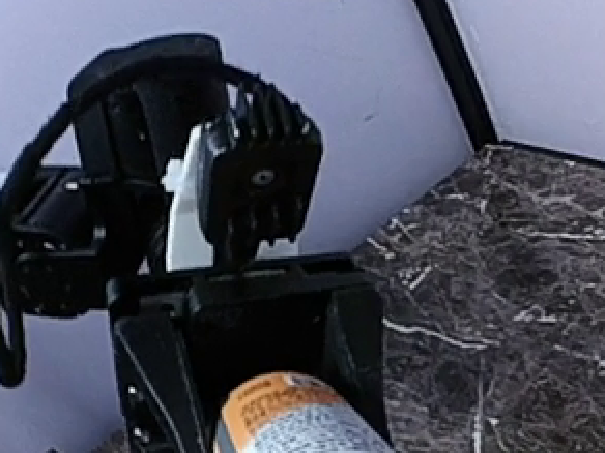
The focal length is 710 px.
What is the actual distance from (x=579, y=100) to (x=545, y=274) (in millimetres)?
245

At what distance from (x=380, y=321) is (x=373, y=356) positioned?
0.052 ft

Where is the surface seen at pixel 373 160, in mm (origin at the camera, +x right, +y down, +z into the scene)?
(94, -88, 935)

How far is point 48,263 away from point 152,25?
488 millimetres

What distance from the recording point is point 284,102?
0.213 metres

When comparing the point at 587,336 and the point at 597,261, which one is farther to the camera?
the point at 597,261

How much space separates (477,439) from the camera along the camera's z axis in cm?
55.6

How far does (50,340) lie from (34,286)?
0.475m

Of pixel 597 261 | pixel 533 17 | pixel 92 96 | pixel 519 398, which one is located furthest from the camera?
pixel 533 17

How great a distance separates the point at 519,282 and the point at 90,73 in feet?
1.697

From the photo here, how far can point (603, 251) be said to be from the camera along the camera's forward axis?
67.2cm

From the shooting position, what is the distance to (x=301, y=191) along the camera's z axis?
0.753 feet

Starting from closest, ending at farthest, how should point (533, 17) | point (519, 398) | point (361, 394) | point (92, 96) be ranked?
point (361, 394), point (92, 96), point (519, 398), point (533, 17)

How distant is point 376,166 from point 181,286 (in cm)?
69.4

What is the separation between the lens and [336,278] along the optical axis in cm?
27.1

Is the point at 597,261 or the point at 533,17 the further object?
the point at 533,17

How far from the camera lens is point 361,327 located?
0.831ft

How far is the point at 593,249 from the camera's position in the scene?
68.0 centimetres

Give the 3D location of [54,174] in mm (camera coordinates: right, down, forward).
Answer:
(-132, -28, 363)

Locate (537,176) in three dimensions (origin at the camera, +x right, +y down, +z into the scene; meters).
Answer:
(0.286, -0.062, 0.832)

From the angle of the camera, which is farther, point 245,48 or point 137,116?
point 245,48

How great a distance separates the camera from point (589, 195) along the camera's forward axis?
756 millimetres

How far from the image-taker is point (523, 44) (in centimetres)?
82.8
